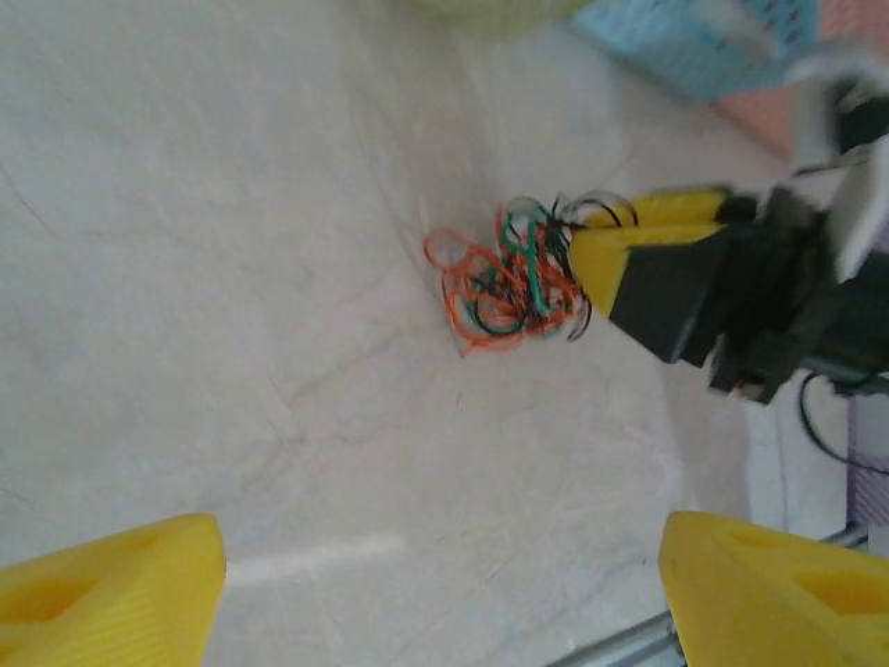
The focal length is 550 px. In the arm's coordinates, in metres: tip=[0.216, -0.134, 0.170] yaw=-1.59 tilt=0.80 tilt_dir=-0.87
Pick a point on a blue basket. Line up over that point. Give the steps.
Blue basket: at (656, 35)
Going straight down, the gripper lands at: (201, 439)
Gap right in the image: about 0.254 m
Gap up in the image: about 0.230 m
Image right, in the arm's axes = (cos(yaw), sin(yaw)) = (cos(-1.59), sin(-1.59)) = (-0.019, -1.000)
Image up, in the arm's axes = (-sin(yaw), cos(yaw)) = (1.000, -0.019)
Move = gap right * image right + gap up * image up = 0.254 * (-0.019, -1.000) + 0.230 * (1.000, -0.019) = (0.225, -0.258) m
New position = tip + move = (0.216, -0.134) + (0.225, -0.258) = (0.441, -0.392) m
Length of the move = sqrt(0.225^2 + (-0.258)^2) = 0.342 m
Lined up to begin with (within 0.02 m)? 0.342 >= 0.02, so no
